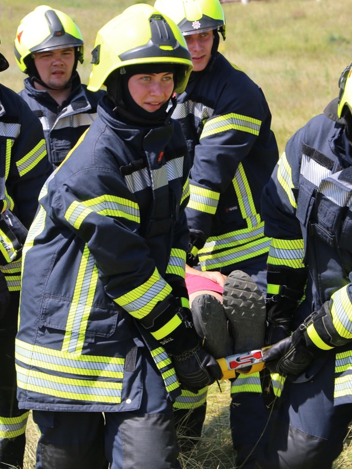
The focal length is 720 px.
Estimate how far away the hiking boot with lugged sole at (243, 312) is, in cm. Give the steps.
Edge pixels: (237, 270), (252, 350)
Real size ≈ 36.1 cm
Size in pixels = √((252 − 237)² + (350 − 270)²) = 81 px
Distance from the camera = focal length × real size / size in pixels = 720 × 36.1 / 81 = 320.9 cm
